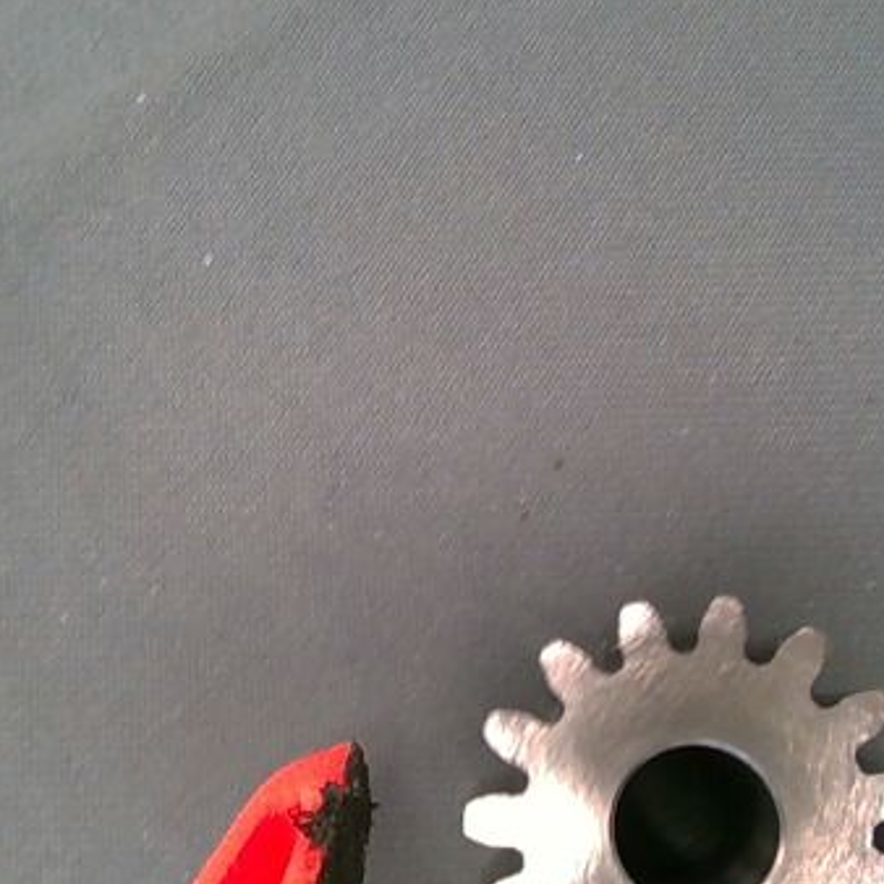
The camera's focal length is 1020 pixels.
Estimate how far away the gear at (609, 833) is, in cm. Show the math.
True size ≈ 3.5 cm
Endpoints: (463, 829), (871, 841)
Size in pixels = √((871 - 463)² + (841 - 829)²) = 408 px
Depth = focal length · true size / size in pixels = 1020 · 3.5 / 408 = 8.8 cm
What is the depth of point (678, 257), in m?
0.12
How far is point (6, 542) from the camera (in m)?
0.12
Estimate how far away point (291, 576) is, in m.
0.12
